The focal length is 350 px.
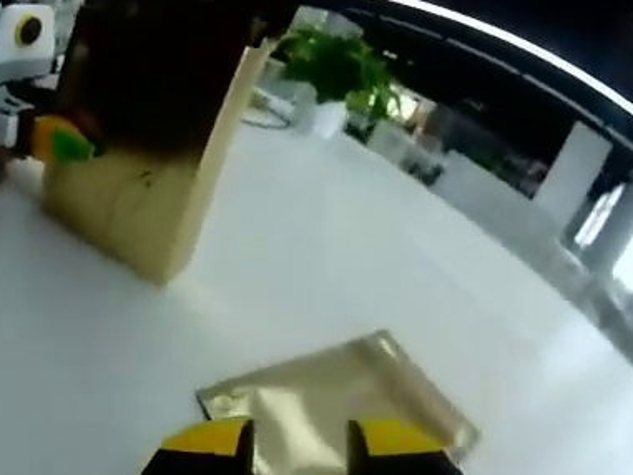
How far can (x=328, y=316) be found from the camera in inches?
10.57

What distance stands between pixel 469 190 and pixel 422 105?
449.9 centimetres

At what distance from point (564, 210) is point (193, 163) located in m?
5.85

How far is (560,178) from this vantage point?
445.6 centimetres

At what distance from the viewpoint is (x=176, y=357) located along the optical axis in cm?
17.0

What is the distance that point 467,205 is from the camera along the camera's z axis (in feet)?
3.61

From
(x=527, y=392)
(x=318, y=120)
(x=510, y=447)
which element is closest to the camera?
(x=510, y=447)

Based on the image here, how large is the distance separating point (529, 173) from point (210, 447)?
5755 mm

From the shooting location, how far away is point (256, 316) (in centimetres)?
23.1

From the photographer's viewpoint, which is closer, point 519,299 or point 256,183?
point 256,183

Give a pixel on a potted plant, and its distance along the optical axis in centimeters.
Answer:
[338, 65], 82.4 centimeters

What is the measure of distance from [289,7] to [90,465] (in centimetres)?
630.7

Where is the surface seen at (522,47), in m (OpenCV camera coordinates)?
(2.397, -2.225, 3.130)

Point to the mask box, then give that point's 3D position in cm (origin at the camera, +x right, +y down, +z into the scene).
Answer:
(157,146), at (-8.7, -5.2, 17.7)

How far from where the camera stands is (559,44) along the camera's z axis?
264.7cm

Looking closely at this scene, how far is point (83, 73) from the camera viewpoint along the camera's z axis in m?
0.16

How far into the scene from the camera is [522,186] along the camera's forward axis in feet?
15.63

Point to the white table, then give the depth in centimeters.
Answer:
(35, 377), 11.4 centimeters

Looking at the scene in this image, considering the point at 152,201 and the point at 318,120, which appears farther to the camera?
the point at 318,120

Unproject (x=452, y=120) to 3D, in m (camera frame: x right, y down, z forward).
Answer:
(2.095, -1.810, 4.929)

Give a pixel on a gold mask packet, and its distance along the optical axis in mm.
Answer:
[354, 402], 200 mm
